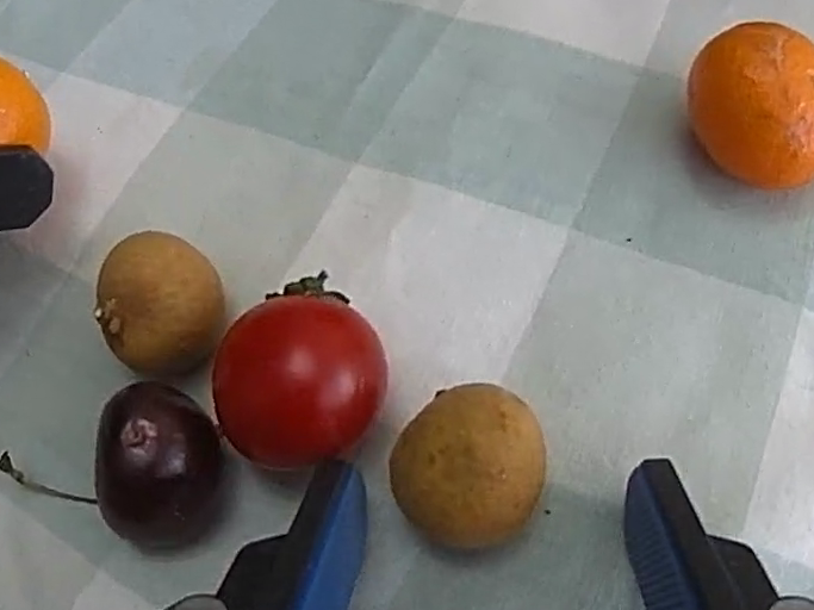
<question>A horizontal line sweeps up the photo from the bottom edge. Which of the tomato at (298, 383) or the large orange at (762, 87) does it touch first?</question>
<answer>The tomato</answer>
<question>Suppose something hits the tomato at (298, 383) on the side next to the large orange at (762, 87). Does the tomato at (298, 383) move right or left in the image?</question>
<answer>Left</answer>
